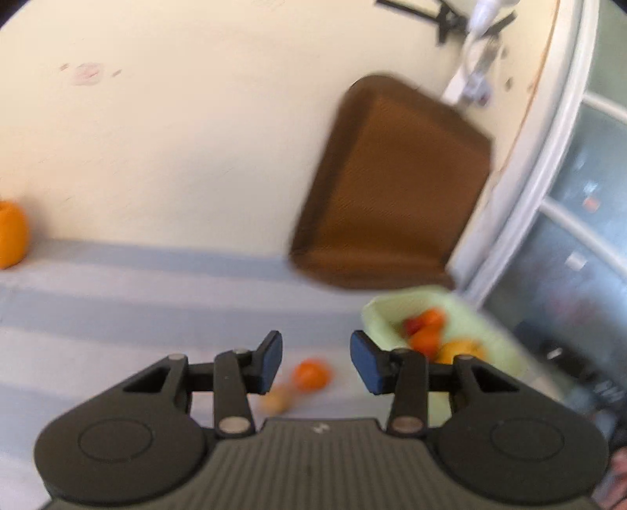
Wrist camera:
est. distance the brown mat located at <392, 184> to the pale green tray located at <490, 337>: 26 centimetres.
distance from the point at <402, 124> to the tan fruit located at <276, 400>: 37 centimetres.
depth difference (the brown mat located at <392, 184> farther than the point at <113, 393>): 36 centimetres.
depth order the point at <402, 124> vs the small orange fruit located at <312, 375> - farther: The point at <402, 124>.
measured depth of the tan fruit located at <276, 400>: 19 centimetres.
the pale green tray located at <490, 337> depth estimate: 32 centimetres.
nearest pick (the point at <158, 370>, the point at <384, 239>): The point at <158, 370>.
